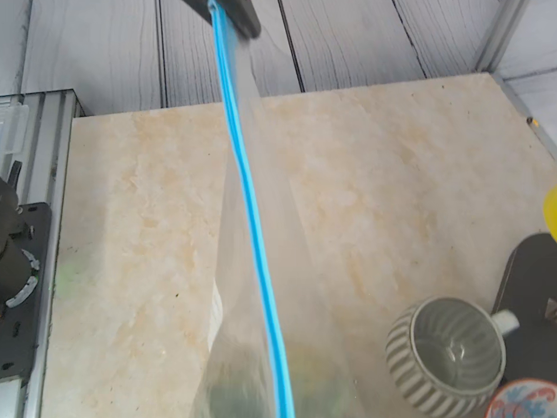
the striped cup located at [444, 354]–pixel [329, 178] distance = 24.5 centimeters
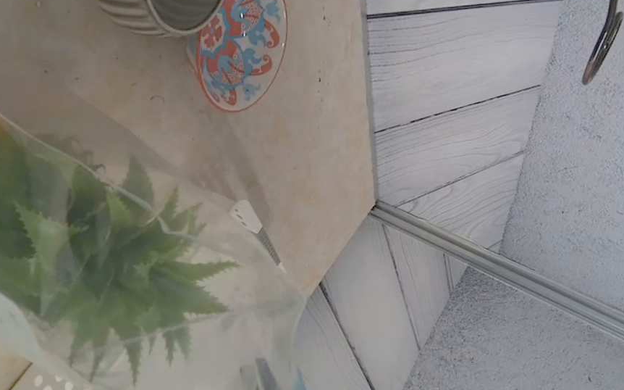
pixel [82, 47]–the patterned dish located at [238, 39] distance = 14.4 centimeters
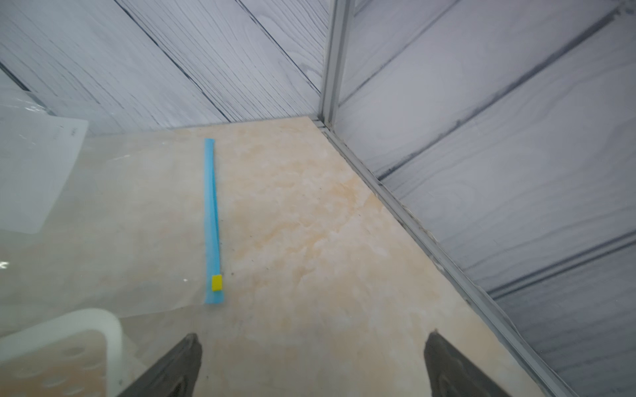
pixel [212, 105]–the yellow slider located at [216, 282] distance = 32.1 centimeters
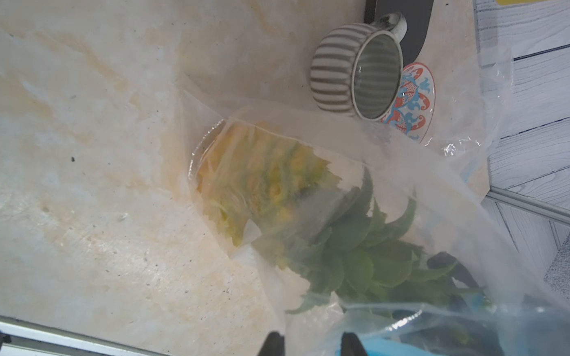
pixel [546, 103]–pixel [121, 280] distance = 78.9 centimeters
